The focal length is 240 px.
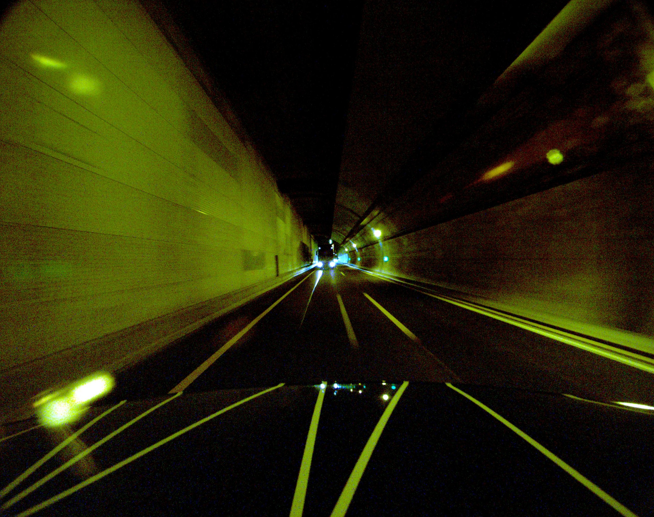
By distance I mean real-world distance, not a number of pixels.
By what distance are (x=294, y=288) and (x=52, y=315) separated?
36.2 feet

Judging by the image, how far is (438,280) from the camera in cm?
1180

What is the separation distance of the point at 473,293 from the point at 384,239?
13666mm

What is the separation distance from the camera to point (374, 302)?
913cm

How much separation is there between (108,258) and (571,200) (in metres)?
9.38

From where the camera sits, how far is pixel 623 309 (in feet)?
14.6

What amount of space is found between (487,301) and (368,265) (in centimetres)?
2442

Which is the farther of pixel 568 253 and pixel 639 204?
pixel 568 253

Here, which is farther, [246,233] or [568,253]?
[246,233]

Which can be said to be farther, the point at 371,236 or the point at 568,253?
the point at 371,236

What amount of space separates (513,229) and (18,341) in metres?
10.4

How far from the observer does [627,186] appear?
14.4ft

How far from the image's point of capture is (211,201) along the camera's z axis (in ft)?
26.8

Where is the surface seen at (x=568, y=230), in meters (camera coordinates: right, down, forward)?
(5.51, -0.64, 5.55)

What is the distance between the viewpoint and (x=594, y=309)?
489 cm

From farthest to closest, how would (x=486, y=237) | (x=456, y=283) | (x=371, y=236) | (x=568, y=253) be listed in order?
(x=371, y=236), (x=456, y=283), (x=486, y=237), (x=568, y=253)

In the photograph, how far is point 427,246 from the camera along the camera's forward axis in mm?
13334

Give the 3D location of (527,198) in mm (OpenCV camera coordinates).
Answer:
(5249, -1567, 6369)

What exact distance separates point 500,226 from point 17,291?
1047cm

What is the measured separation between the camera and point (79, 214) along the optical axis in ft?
12.3

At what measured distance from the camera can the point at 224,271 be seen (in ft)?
29.1

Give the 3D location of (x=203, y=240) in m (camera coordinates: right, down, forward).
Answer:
(-3.85, -0.56, 7.45)

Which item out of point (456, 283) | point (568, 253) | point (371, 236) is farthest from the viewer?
point (371, 236)
